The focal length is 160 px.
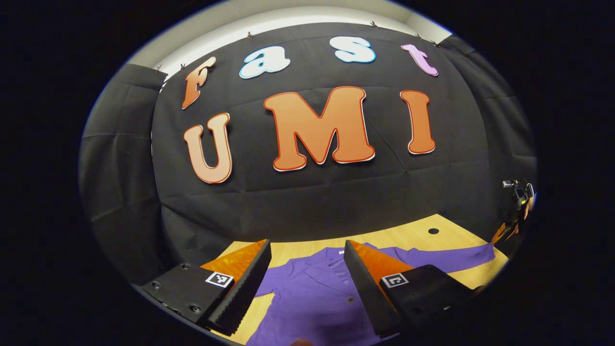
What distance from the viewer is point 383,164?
553 millimetres

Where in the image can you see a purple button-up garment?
(312, 298)

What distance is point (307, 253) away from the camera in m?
0.616

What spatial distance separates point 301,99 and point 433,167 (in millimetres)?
663

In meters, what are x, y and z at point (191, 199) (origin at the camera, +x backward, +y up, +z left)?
(-0.670, -0.135, 0.631)

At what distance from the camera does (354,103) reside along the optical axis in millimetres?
497

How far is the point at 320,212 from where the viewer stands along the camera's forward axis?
649 mm

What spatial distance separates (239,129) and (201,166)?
0.968 feet

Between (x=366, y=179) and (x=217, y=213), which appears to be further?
(x=217, y=213)

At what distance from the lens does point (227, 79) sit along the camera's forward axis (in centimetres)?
51.5

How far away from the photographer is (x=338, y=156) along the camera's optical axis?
0.558m

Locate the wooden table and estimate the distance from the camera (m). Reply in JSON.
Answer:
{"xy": [409, 238], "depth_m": 0.542}

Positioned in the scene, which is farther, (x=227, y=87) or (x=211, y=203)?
(x=211, y=203)

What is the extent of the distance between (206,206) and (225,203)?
137 millimetres

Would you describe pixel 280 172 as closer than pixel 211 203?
Yes

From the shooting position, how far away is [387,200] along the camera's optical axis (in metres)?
0.611

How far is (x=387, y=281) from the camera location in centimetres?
6.1

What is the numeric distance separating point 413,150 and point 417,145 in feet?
0.100

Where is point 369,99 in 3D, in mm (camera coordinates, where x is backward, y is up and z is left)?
(-489, 344, -243)
